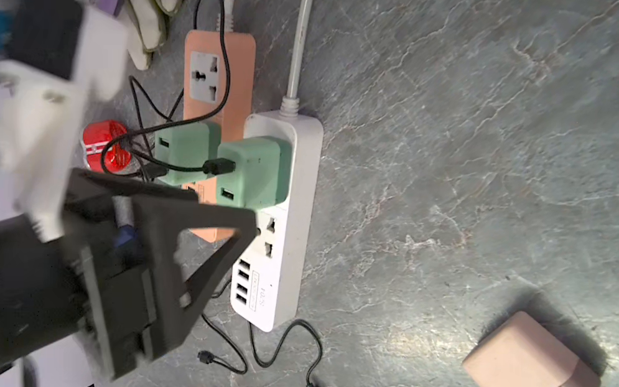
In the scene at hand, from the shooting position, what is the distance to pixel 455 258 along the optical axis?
10.72 inches

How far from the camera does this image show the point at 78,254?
154mm

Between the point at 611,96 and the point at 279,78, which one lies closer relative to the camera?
the point at 611,96

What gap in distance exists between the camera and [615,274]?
23.1cm

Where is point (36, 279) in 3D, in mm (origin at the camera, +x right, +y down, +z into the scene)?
(-109, 32, 148)

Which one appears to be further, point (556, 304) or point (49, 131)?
point (556, 304)

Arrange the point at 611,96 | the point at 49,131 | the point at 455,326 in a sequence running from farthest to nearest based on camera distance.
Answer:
the point at 455,326 > the point at 611,96 > the point at 49,131

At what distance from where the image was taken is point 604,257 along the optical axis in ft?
0.763

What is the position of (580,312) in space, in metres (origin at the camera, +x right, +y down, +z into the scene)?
(0.134, 0.058, 0.241)

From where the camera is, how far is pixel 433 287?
0.282m

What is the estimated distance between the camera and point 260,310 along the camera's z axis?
33.3cm

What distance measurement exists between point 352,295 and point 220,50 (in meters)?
0.195

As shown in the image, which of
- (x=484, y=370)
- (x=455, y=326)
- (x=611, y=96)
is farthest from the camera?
(x=455, y=326)

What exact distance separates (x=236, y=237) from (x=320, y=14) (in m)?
0.168

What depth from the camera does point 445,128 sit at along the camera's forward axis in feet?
0.865

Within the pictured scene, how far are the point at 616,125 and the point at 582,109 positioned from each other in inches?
0.57

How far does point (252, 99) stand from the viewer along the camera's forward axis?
0.340 meters

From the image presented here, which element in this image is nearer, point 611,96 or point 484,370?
point 611,96

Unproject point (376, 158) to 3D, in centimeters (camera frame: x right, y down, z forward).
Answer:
(4.0, -2.0, 29.0)

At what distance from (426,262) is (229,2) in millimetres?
230

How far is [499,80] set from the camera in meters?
0.246

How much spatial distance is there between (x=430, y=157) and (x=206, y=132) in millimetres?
154

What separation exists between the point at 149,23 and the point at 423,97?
259 mm
